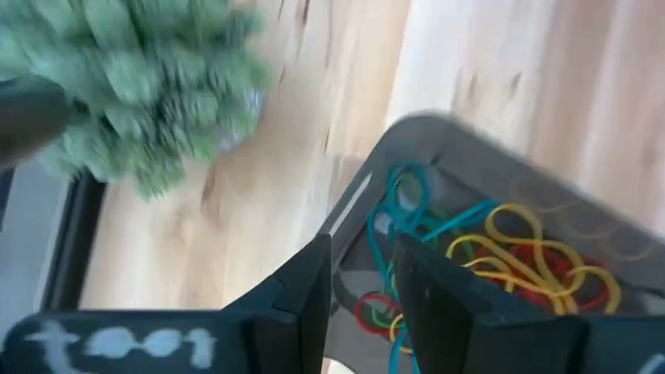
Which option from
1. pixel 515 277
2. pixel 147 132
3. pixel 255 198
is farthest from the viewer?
pixel 255 198

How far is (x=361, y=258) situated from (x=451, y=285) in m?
0.172

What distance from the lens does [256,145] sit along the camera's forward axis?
0.266 m

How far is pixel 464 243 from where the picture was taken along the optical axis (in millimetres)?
220

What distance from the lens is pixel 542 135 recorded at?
0.726 feet

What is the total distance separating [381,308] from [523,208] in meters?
0.114

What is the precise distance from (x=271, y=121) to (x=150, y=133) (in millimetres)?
103

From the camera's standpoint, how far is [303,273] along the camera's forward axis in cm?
7.6

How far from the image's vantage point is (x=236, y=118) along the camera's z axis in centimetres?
18.4

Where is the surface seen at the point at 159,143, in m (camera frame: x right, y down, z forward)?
(-0.096, -0.026, 0.184)

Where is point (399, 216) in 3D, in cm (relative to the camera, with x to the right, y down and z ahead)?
(4.5, 1.8, 23.5)

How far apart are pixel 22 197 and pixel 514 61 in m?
0.424

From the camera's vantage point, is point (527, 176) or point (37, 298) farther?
point (37, 298)

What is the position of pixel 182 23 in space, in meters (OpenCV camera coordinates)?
(-0.072, -0.079, 0.158)

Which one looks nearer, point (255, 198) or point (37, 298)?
point (255, 198)

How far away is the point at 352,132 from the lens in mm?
250

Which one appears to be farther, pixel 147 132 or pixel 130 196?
pixel 130 196

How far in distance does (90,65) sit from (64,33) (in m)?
0.017

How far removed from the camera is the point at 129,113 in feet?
0.517

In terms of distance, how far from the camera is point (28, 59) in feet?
0.467

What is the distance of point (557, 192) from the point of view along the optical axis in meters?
0.151

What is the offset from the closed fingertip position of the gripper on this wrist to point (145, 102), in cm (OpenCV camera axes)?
(-9.5, -5.9, 4.1)

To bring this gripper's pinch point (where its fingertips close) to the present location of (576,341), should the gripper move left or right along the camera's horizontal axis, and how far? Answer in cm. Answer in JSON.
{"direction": "right", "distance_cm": 1.7}

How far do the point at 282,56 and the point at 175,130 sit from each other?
0.122 metres

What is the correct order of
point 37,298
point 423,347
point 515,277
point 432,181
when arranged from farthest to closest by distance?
point 37,298
point 432,181
point 515,277
point 423,347

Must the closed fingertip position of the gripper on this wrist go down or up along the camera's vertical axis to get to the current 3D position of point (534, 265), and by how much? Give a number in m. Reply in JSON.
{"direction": "down", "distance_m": 0.027}

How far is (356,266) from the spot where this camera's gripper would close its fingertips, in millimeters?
135
